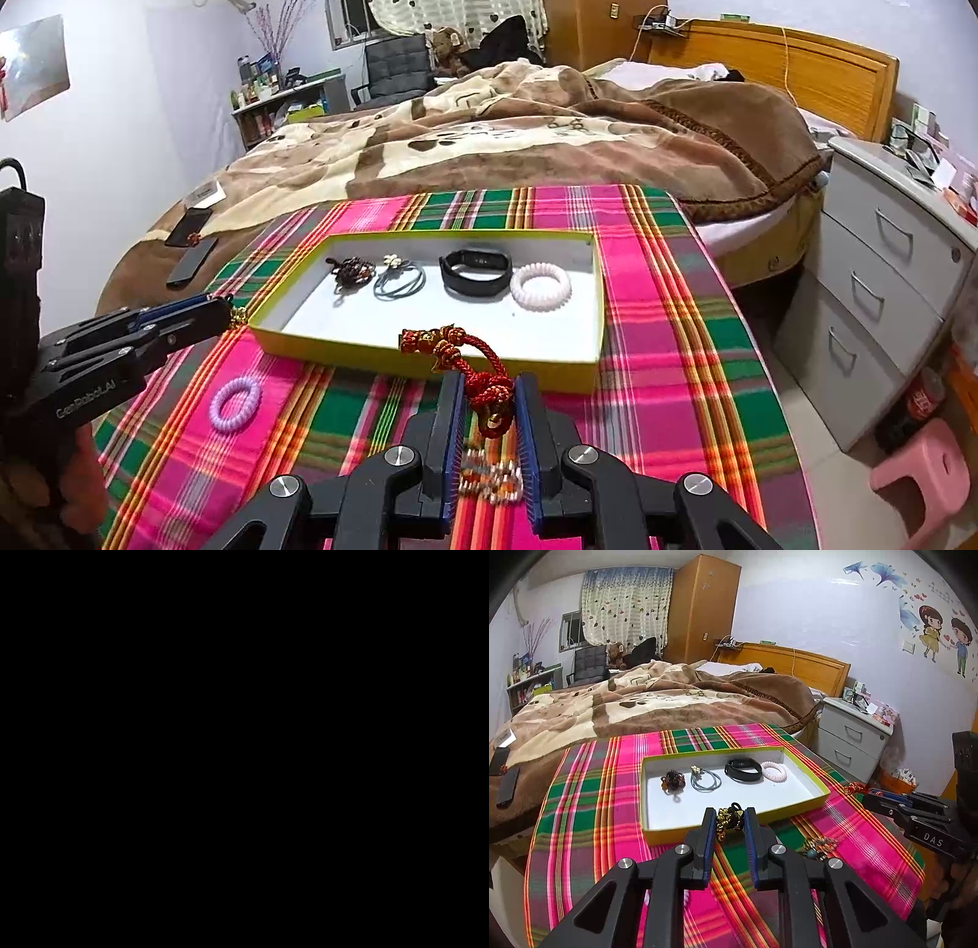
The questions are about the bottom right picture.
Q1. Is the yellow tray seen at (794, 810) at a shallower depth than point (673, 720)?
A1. Yes.

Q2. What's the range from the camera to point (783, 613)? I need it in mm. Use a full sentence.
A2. The distance from the camera to point (783, 613) is 1270 mm.

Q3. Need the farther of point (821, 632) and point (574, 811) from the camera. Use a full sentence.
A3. In this photo, of point (821, 632) and point (574, 811), the more distant one is point (821, 632).

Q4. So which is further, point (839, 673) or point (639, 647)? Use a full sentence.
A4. Between point (839, 673) and point (639, 647), the greater distance from the camera belongs to point (639, 647).

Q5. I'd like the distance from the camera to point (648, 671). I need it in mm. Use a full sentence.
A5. From where the picture was taken, point (648, 671) is about 1185 mm away.

